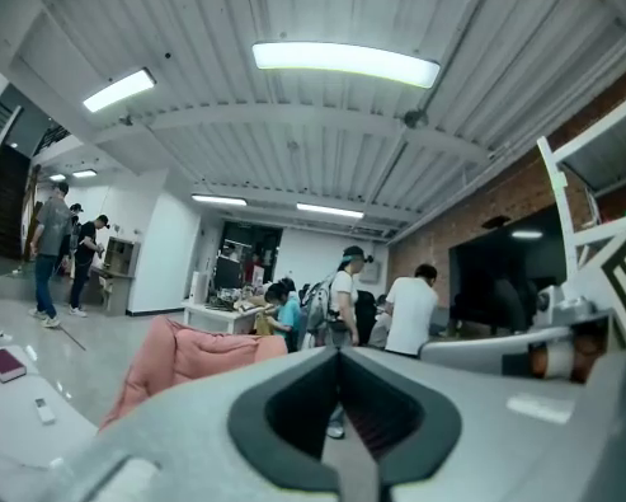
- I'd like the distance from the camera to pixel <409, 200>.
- 3.24 m.
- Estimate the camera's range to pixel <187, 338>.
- 0.73 m.
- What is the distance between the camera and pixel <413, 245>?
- 3.53 m.
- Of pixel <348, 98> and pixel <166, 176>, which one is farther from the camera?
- Pixel <166, 176>.
